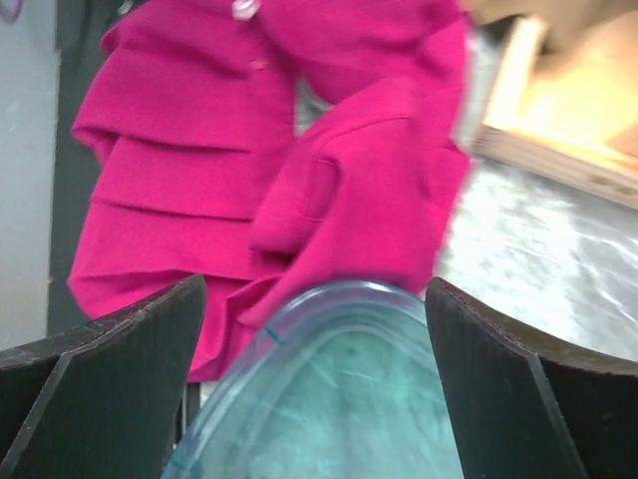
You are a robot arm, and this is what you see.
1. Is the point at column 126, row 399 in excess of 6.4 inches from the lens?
No.
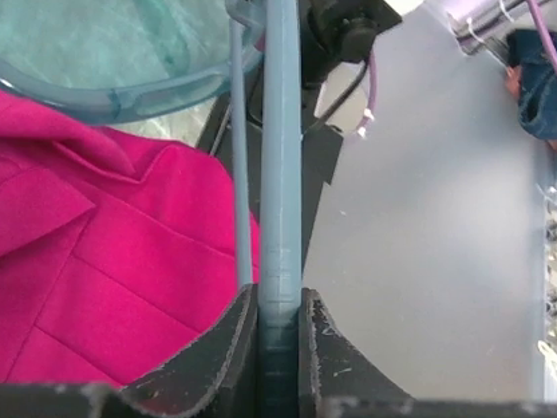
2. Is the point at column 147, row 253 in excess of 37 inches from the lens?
No.
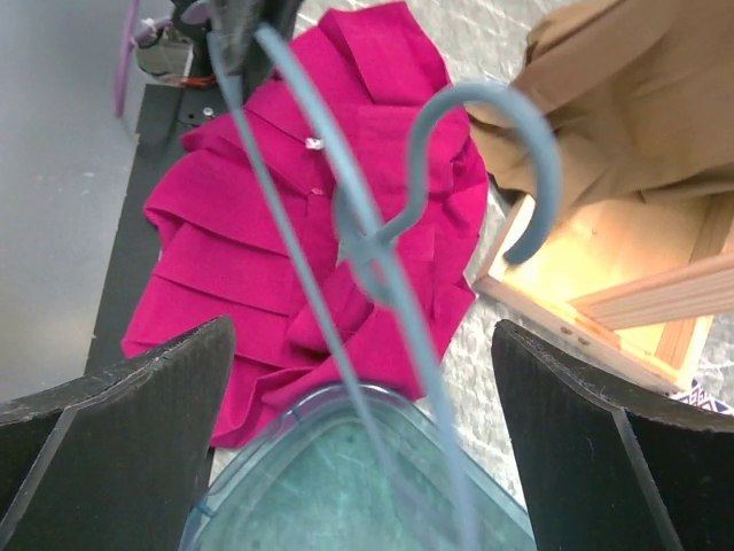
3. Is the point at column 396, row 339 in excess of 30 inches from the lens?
No.
